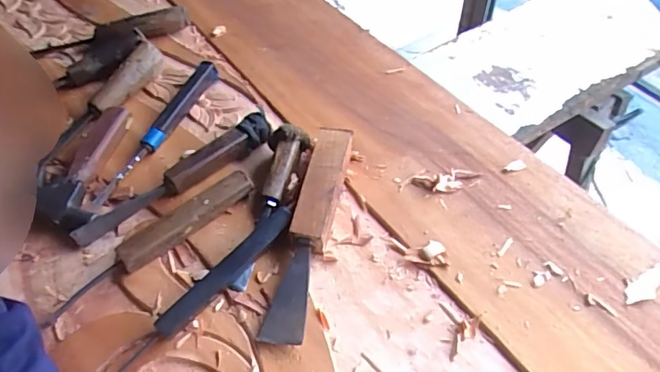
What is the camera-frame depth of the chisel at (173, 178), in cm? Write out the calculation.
Edge pixels: (79, 246), (268, 121)
Physical span parallel to the image plane ≈ 23.2 cm
Span in the image = √((268 - 79)² + (246 - 121)²) = 227 px
Focal length ≈ 480 px
Depth = focal length × physical span / span in the image = 480 × 23.2 / 227 = 49.1 cm
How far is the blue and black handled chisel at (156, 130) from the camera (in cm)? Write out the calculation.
Edge pixels: (214, 65), (93, 207)
Physical span parallel to the image plane ≈ 21.3 cm
Span in the image = √((214 - 93)² + (207 - 65)²) = 187 px
Depth = focal length × physical span / span in the image = 480 × 21.3 / 187 = 54.7 cm
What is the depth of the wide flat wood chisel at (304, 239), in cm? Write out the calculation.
Edge pixels: (341, 129), (278, 344)
Physical span parallel to the image plane ≈ 20.8 cm
Span in the image = √((341 - 278)² + (344 - 129)²) = 224 px
Depth = focal length × physical span / span in the image = 480 × 20.8 / 224 = 44.6 cm
